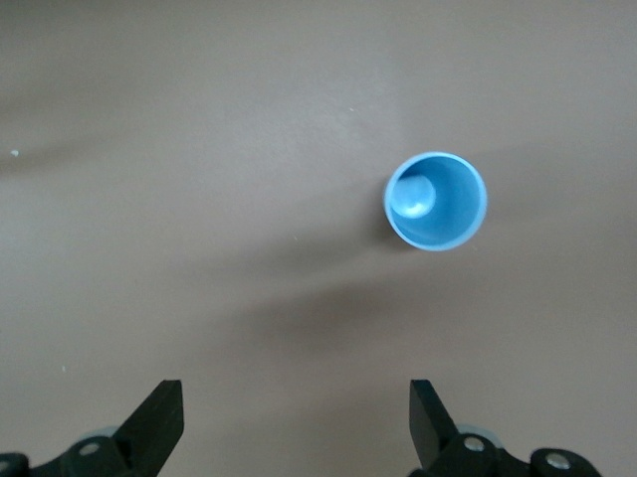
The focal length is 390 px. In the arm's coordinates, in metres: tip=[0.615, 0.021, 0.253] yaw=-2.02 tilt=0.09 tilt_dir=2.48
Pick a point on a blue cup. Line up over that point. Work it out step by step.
Blue cup: at (436, 193)
Where the gripper would land: (316, 257)
Gap right in the picture ~ 0.126 m
Gap up in the picture ~ 0.066 m
Picture right, in the arm's axes = (cos(yaw), sin(yaw)) = (cos(-2.02), sin(-2.02)) = (-0.434, -0.901)
Picture up, in the arm's axes = (-sin(yaw), cos(yaw)) = (0.901, -0.434)
Move = gap right * picture right + gap up * picture up = 0.126 * (-0.434, -0.901) + 0.066 * (0.901, -0.434) = (0.005, -0.142) m
New position = tip + move = (0.615, 0.021) + (0.005, -0.142) = (0.620, -0.121) m
Length of the move = sqrt(0.005**2 + (-0.142)**2) = 0.142 m
Lined up before the move (within 0.02 m)? 0.142 >= 0.02, so no
